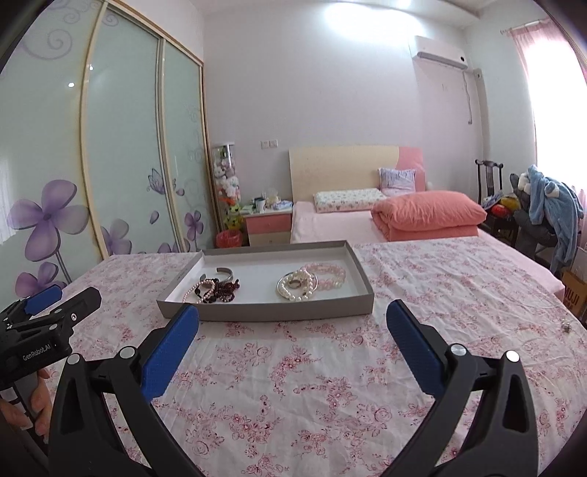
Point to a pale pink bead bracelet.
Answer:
[327,274]

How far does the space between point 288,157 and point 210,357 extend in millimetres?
2256

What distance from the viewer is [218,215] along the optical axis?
2455 mm

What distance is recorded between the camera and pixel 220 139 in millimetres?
2204

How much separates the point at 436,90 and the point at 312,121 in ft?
5.35

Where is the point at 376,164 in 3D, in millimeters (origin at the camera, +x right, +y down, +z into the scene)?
(872, -774, 2165)

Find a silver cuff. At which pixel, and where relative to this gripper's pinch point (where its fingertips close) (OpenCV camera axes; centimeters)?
(225, 271), offset (-13.8, 3.0, 31.3)

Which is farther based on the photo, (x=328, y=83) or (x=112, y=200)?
(x=328, y=83)

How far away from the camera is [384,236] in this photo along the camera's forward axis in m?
1.34

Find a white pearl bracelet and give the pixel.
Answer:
[298, 286]

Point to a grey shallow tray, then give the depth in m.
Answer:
(257, 316), 0.292 m

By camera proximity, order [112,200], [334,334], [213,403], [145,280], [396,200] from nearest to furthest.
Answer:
[213,403] < [334,334] < [145,280] < [112,200] < [396,200]

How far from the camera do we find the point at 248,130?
217.0 cm

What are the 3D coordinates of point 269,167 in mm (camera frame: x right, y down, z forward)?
(-251, -751, 2301)

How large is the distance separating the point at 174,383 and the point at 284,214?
1.94 m

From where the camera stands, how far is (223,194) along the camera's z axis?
2214mm

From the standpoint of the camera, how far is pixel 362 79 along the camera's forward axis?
6.288ft

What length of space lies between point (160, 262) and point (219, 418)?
46.7 cm

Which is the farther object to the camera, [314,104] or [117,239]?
[314,104]

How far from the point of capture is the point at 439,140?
2.08 metres

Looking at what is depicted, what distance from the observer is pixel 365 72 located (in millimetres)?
1884
